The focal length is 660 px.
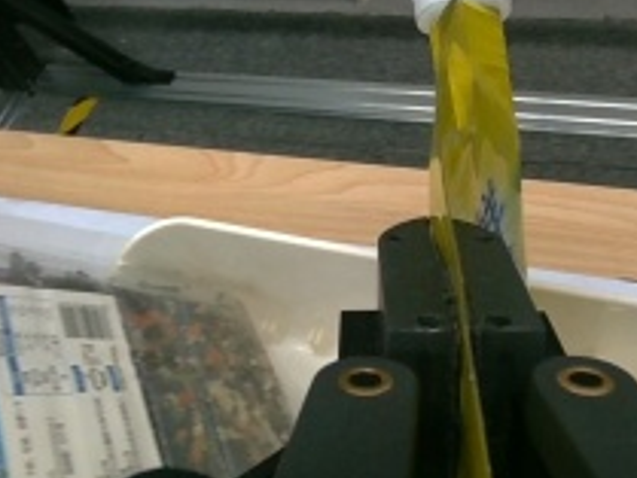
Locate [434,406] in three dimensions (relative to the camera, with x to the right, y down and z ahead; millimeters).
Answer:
(14, 20, 79)

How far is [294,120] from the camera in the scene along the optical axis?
1314 millimetres

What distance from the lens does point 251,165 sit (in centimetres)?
44.1

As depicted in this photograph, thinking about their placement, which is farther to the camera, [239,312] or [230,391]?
[239,312]

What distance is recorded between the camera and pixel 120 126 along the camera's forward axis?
142.6cm

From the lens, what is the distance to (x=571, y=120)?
1130mm

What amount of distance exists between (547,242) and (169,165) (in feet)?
0.832

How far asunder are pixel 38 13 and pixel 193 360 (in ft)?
4.435

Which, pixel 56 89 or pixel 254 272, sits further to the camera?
pixel 56 89

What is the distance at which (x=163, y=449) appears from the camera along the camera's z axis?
214mm

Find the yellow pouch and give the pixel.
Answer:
(473,95)

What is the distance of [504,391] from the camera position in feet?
0.253

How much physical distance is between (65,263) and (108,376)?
49 mm

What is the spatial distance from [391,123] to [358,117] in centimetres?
6.9

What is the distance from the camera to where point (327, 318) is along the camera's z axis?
0.309 metres

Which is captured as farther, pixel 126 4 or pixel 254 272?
pixel 126 4

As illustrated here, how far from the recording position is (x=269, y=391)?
270mm

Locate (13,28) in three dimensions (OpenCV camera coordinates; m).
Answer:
(-0.661, -0.460, 1.497)
